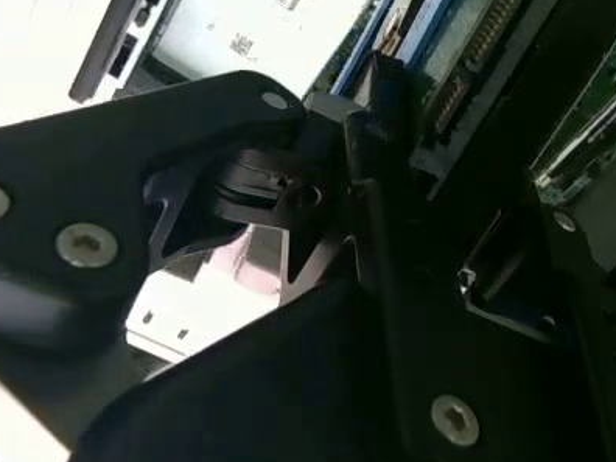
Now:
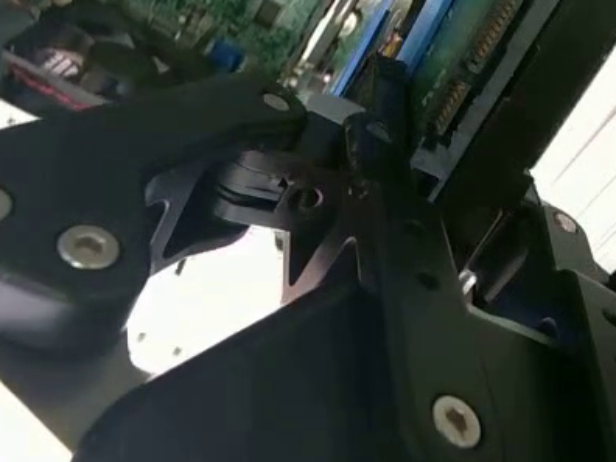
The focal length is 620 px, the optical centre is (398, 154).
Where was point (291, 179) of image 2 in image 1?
moved
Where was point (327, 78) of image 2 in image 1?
hidden
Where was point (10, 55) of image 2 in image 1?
hidden
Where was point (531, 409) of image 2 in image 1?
on the gripper
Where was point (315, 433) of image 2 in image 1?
on the gripper
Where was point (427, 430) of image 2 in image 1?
on the gripper
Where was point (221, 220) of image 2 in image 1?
on the gripper
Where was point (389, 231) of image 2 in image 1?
on the gripper
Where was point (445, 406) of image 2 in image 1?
on the gripper
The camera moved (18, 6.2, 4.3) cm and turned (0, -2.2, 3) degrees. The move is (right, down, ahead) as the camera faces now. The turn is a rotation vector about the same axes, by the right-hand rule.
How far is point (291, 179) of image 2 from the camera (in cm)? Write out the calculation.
In image 1: it moved, so can't triangulate
Depth by eye ≈ 11.3 cm
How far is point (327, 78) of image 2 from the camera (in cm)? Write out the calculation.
In image 1: hidden, so can't triangulate
Depth by eye ≈ 45.8 cm
